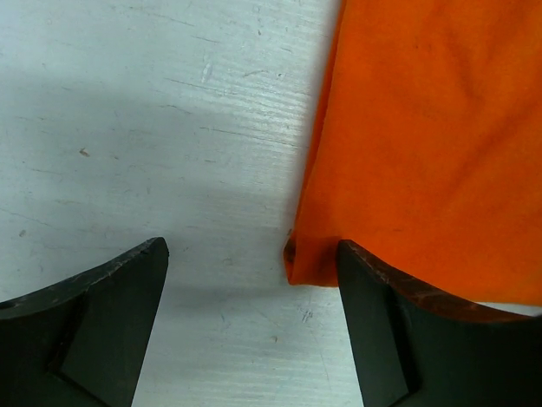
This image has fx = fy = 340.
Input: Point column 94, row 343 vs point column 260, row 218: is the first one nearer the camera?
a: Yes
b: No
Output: a: Yes
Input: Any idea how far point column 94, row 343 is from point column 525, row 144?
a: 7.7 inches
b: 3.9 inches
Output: a: 7.7 inches
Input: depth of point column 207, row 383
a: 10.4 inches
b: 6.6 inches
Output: b: 6.6 inches
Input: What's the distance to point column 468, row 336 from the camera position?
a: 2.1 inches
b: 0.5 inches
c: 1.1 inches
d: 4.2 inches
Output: a: 2.1 inches
